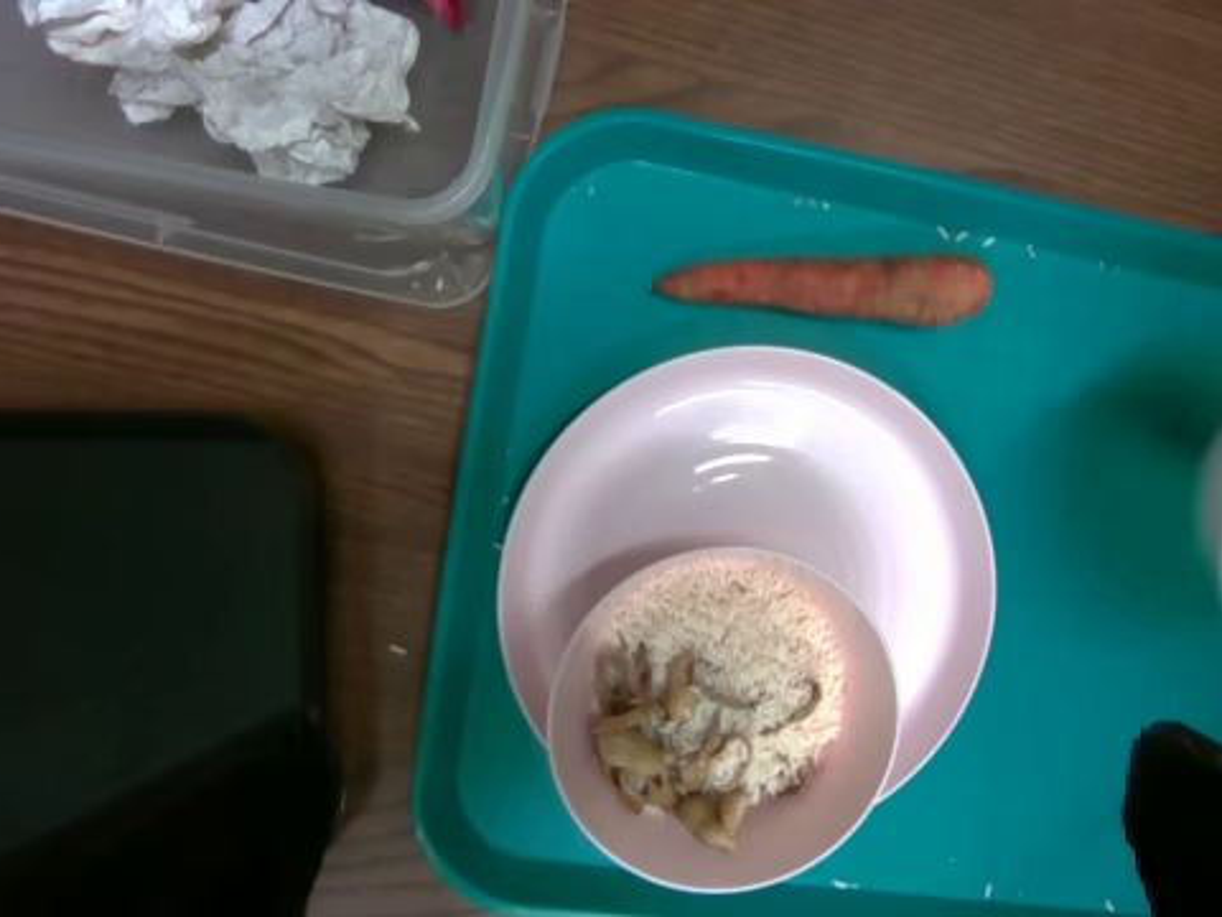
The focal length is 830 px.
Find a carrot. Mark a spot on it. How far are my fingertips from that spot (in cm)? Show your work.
Where the fingertips would meet: at (727, 754), depth ≈ 9.5 cm
Carrot: at (927, 289), depth ≈ 30.1 cm
Ahead = object depth - fingertip depth = 30.1 - 9.5 = 20.6 cm
Right of the fingertips ≈ 7.1 cm
Down from the fingertips ≈ -9.6 cm
Distance = sqrt(ahead^2 + right^2 + down^2) = sqrt(20.6^2 + 7.1^2 + (-9.6)^2) = 23.8 cm
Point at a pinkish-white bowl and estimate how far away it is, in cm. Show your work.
Position in the image: (798, 826)
Edges: (548, 720), (897, 720)
Apparent span = 897 - 548 = 349 px
Real span ≈ 12.4 cm
Depth = focal length * real span / apparent span = 830 * 12.4 / 349 = 29.5 cm
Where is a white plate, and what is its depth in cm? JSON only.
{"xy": [752, 447], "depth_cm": 31.7}
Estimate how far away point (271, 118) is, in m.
0.236
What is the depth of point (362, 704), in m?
0.307
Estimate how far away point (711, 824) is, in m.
0.296
